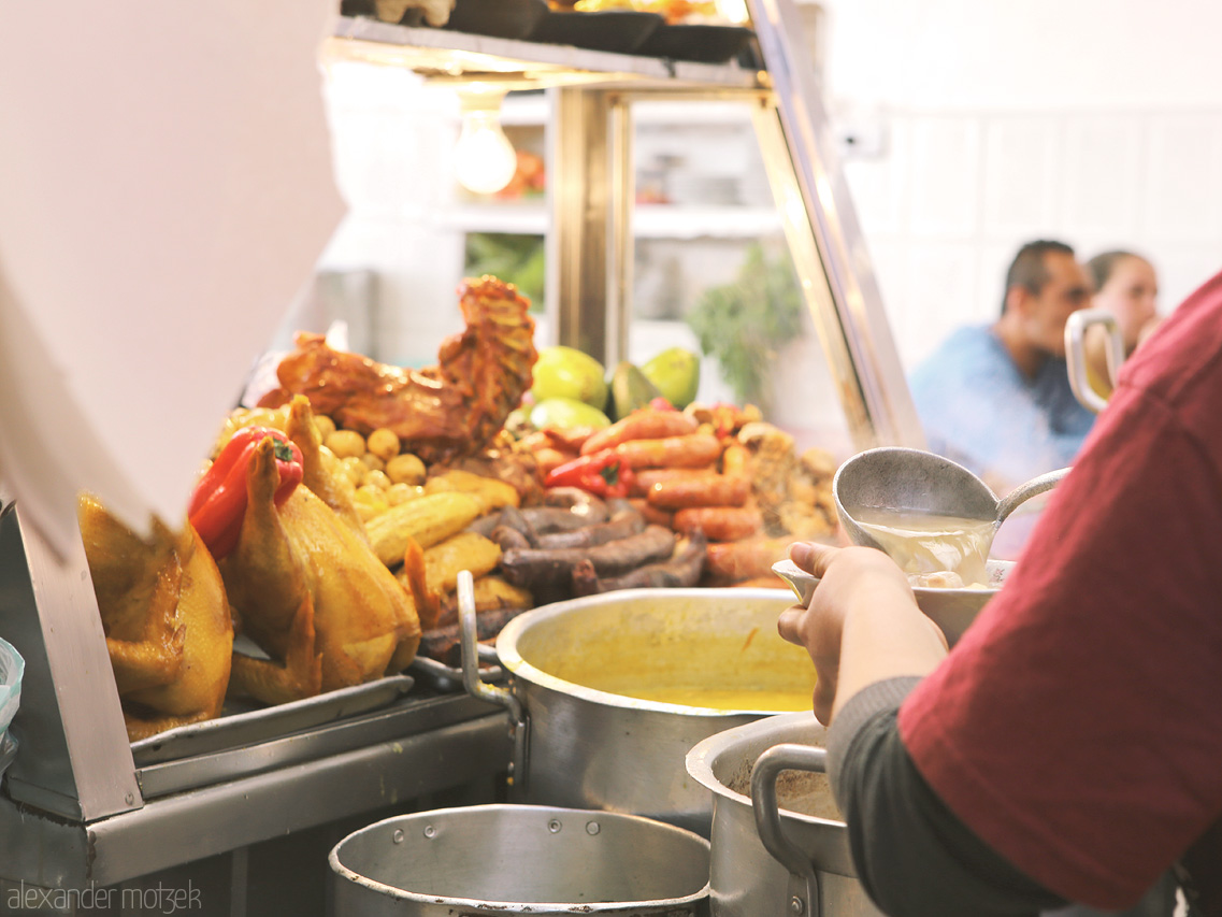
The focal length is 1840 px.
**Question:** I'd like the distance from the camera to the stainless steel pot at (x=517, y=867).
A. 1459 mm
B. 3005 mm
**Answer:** A. 1459 mm

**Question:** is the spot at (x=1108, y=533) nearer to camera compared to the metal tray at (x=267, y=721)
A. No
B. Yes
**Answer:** B. Yes

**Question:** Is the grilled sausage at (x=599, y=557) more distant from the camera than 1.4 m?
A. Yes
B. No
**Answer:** A. Yes

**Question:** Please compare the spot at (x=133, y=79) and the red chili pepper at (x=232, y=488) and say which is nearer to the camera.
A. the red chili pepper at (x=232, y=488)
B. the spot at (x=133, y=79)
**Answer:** B. the spot at (x=133, y=79)

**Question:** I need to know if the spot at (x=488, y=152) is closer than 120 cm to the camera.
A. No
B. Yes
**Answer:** A. No

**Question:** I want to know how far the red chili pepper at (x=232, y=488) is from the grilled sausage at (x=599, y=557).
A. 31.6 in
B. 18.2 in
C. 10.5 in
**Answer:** B. 18.2 in

